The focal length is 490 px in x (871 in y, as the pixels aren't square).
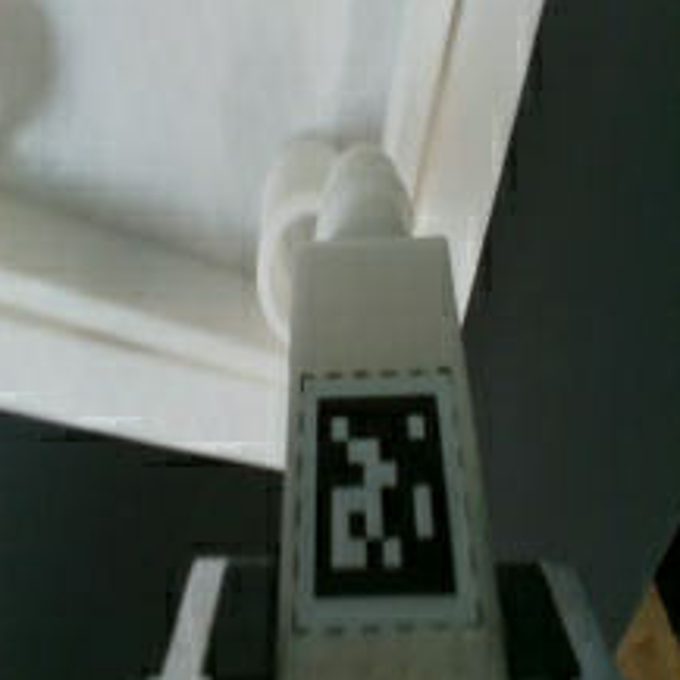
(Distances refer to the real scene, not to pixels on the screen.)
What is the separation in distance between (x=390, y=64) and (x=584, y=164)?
73 millimetres

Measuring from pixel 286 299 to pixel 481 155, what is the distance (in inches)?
2.49

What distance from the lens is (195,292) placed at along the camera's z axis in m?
0.165

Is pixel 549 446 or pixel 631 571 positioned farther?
pixel 631 571

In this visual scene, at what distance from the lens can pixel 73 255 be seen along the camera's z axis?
15.8 cm

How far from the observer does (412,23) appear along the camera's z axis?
0.141m

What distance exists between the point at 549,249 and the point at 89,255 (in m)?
0.160

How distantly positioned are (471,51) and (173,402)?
11.0cm

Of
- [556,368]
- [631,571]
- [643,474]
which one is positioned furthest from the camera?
[631,571]

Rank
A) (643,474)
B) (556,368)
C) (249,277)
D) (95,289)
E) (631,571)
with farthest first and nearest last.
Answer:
(631,571) → (643,474) → (556,368) → (249,277) → (95,289)

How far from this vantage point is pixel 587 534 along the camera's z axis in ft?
0.768

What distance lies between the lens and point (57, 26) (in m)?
0.149

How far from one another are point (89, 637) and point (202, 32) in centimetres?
17.5

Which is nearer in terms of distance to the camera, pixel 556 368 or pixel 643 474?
pixel 556 368

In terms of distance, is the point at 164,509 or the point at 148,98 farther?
the point at 164,509

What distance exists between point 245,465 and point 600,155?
151 millimetres

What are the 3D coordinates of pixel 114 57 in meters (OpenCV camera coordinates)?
(-0.069, -0.049, 0.153)

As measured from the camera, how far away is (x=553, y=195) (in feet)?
0.580

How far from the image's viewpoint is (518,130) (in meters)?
0.168

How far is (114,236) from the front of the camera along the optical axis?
16.9 cm

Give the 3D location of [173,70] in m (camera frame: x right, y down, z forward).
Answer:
(-0.052, -0.047, 0.155)

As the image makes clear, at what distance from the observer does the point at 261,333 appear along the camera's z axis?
0.163m

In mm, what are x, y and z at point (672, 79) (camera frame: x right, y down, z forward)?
(112, -49, 165)
